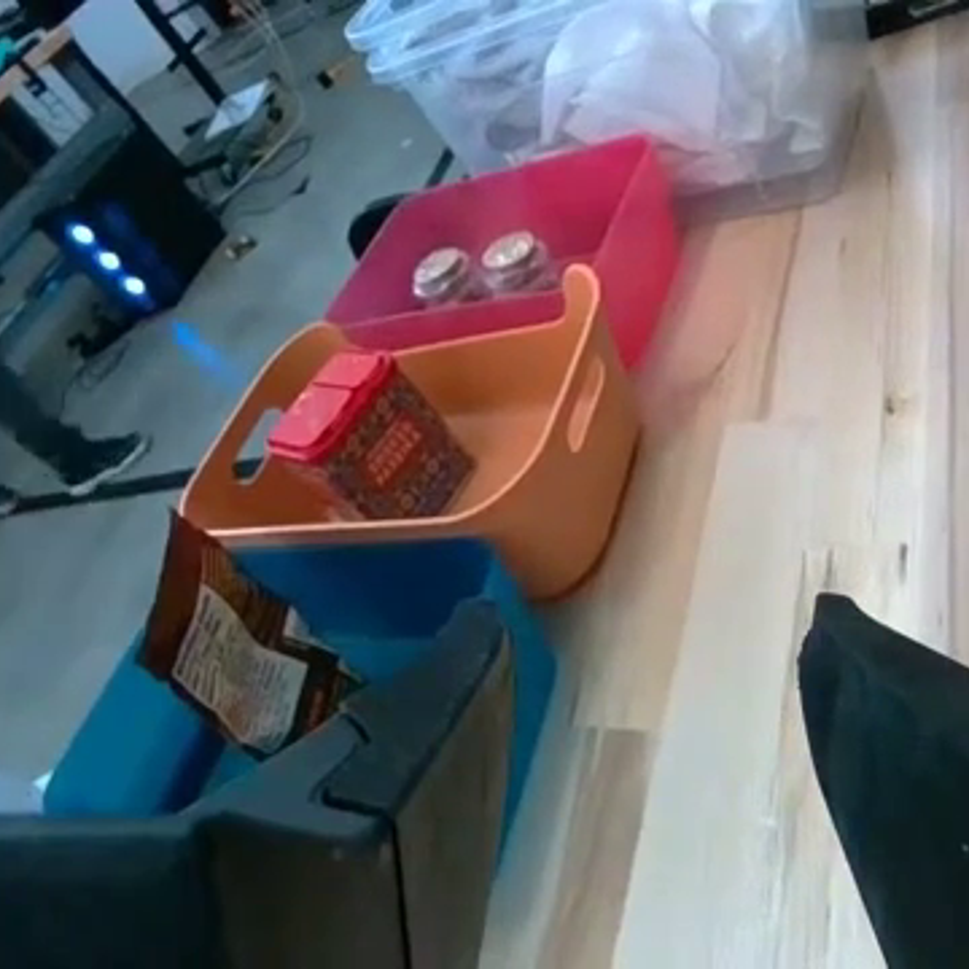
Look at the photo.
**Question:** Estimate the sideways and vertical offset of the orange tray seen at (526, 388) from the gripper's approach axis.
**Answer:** 1.4 inches left, 2.0 inches down

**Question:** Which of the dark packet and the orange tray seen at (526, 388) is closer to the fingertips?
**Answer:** the dark packet

